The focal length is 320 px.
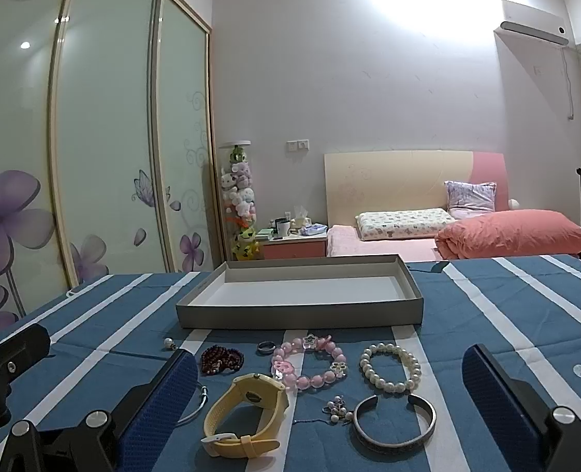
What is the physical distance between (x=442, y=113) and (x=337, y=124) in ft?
2.786

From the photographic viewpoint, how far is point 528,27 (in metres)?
1.759

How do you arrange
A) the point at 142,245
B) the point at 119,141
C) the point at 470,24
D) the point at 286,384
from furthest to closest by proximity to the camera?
the point at 470,24, the point at 142,245, the point at 119,141, the point at 286,384

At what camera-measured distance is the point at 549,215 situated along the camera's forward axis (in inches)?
46.09

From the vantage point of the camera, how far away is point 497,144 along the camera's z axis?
2157 millimetres

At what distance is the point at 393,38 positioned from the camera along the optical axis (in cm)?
213.0

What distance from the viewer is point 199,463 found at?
18.8cm

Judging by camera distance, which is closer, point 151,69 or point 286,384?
point 286,384

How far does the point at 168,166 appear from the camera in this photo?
1.816 m

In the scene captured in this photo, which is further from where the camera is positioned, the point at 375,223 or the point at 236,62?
the point at 236,62

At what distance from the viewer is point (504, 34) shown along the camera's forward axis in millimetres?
1935

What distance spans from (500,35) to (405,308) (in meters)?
2.966

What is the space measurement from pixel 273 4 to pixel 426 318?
2.791m

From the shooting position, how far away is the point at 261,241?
2.264m

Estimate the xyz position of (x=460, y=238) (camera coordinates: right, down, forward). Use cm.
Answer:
(73.6, 0.2, 125.4)

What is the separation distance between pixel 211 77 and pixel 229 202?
3.576 ft

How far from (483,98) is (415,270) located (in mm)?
2376

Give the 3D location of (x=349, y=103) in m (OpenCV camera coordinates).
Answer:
(0.428, -1.028, 2.294)

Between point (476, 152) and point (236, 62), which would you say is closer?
point (476, 152)

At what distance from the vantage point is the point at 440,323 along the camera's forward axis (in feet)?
1.165

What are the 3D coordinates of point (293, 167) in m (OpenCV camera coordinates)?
(0.016, -0.532, 2.447)

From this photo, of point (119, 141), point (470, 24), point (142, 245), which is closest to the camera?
point (119, 141)

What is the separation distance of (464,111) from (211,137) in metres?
2.047
